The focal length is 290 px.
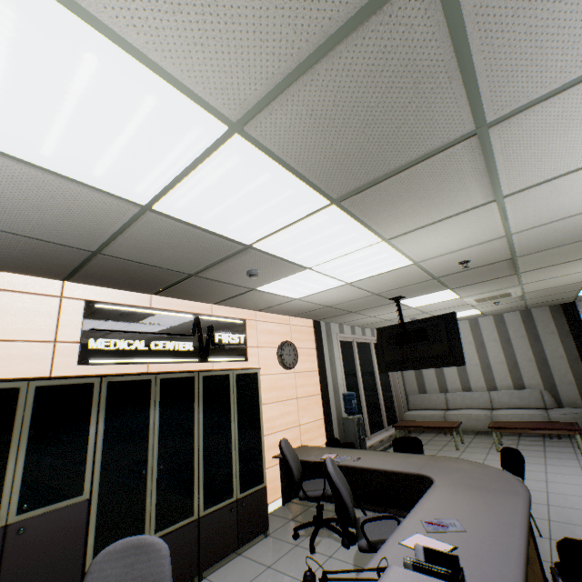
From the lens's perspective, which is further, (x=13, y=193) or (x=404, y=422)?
(x=404, y=422)

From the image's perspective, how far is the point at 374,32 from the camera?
3.80 feet

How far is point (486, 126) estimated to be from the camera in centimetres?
170

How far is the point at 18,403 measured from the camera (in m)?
2.40

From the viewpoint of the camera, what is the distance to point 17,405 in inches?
94.1

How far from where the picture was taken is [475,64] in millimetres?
1319

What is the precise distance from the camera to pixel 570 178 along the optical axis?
226cm

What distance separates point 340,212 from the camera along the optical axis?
2426 millimetres

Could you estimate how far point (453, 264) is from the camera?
13.0 feet

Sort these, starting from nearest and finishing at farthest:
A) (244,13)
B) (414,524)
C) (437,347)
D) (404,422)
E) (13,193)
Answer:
(244,13) < (13,193) < (414,524) < (437,347) < (404,422)

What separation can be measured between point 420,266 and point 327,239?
1.80 m

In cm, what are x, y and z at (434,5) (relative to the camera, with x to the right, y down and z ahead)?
(54, -107, 109)

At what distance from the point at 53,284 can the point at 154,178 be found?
2.35m

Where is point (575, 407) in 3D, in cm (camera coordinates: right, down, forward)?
(730, 300, 748)

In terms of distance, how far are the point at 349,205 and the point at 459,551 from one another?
8.46ft

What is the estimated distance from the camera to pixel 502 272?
4562 millimetres

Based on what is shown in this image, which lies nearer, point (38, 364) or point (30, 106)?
point (30, 106)

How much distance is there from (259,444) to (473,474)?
267 cm

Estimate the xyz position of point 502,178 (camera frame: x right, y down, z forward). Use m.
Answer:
(1.59, -0.84, 2.18)

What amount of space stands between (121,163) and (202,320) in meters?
3.12

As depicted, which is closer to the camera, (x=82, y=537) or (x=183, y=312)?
(x=82, y=537)

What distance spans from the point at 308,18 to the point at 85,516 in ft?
12.5

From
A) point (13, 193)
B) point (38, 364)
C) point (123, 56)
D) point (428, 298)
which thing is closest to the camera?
point (123, 56)
